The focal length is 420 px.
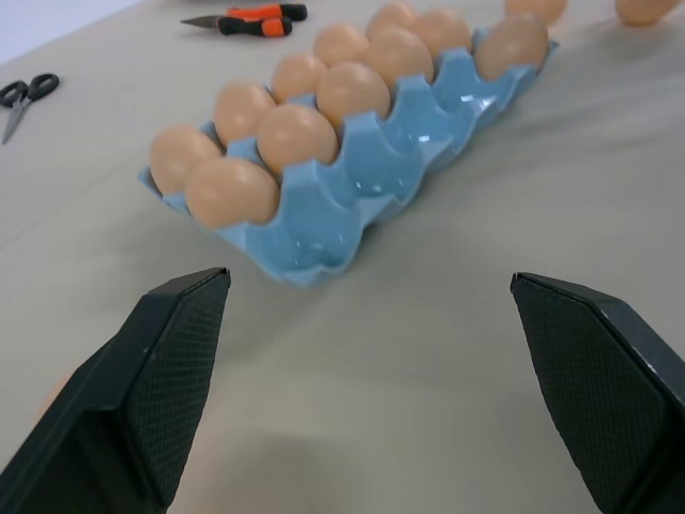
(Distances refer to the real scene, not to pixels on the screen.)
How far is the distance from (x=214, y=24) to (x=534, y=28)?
36.2cm

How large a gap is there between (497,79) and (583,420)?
0.753 feet

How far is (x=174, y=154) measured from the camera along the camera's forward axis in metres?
0.218

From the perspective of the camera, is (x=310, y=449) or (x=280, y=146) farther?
(x=280, y=146)

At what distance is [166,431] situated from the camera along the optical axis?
67mm

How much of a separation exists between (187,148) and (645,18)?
1.095 ft

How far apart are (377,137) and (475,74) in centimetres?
8.8

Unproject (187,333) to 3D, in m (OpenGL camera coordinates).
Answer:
(-0.028, -0.013, -0.075)

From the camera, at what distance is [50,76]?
0.451 m

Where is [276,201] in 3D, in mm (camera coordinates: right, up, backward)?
(-31, 27, -199)

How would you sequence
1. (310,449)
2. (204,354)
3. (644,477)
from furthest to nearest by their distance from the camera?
(310,449) → (204,354) → (644,477)

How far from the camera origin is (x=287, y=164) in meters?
0.206

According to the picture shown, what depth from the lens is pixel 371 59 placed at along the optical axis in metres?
0.250

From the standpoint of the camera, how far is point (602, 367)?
69mm

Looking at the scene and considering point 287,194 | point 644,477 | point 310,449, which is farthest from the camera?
point 287,194

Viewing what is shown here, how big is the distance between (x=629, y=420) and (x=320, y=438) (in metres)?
0.099

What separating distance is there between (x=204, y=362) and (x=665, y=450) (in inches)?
3.07

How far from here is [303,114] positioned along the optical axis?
208mm

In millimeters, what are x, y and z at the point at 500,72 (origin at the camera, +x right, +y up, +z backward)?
(95, 112, -251)

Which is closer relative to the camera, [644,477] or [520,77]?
[644,477]

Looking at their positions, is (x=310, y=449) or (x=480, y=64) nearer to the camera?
(x=310, y=449)

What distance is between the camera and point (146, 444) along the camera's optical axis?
61mm

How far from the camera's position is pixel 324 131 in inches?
8.27
